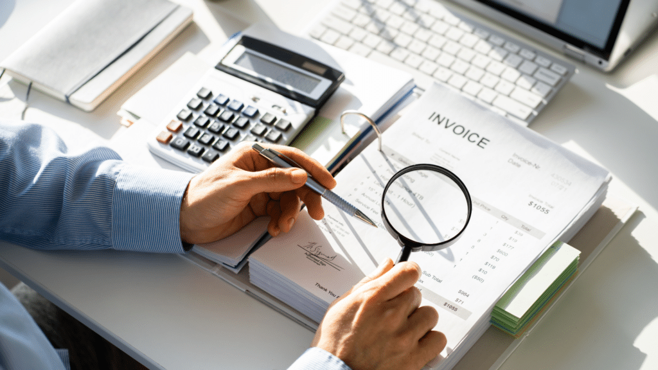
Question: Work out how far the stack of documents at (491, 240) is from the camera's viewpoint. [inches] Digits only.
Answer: 29.5

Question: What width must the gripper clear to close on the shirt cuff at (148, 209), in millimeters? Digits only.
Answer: 76

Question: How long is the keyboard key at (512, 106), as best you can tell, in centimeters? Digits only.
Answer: 4.1

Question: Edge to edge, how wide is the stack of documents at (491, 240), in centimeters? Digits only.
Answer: 20.4

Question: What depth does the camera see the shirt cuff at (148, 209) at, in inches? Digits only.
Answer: 31.2

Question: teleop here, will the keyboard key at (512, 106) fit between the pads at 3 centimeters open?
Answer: yes

